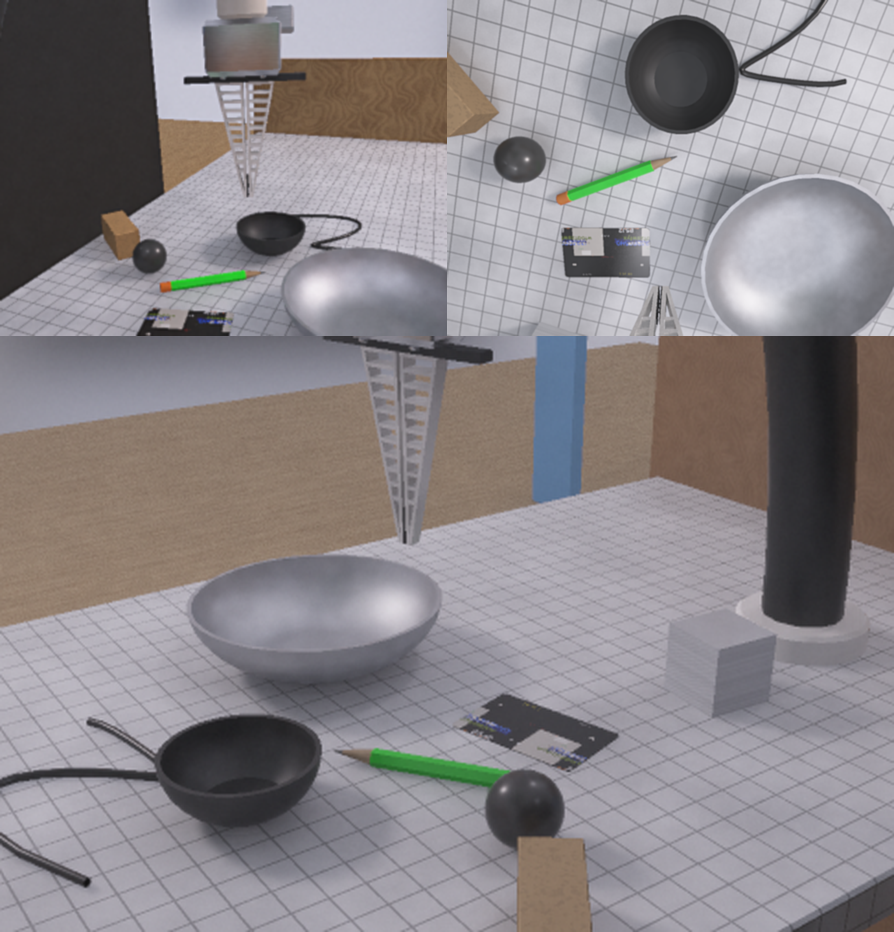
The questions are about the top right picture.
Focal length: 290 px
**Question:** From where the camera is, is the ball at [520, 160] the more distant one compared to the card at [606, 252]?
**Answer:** no

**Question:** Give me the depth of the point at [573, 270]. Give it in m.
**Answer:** 0.290 m, roughly.

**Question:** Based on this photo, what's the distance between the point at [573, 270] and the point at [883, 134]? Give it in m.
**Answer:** About 0.319 m apart.

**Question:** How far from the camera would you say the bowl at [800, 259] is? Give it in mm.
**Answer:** Looks like 283 mm.

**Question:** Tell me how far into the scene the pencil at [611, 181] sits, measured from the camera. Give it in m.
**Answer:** Roughly 0.259 m.

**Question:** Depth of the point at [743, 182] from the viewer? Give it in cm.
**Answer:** The point at [743, 182] sits about 26.9 cm away.

